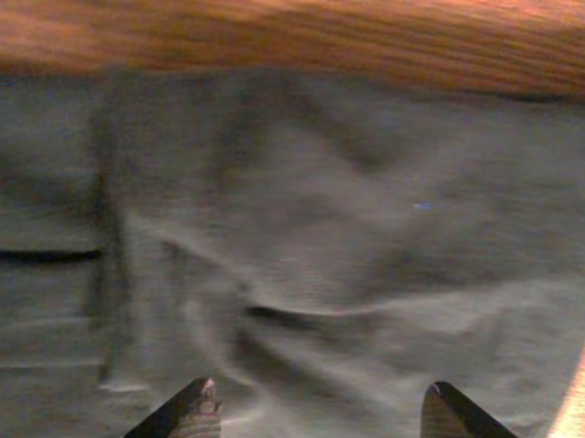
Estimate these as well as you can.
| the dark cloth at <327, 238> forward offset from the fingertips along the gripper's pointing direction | 70 mm |
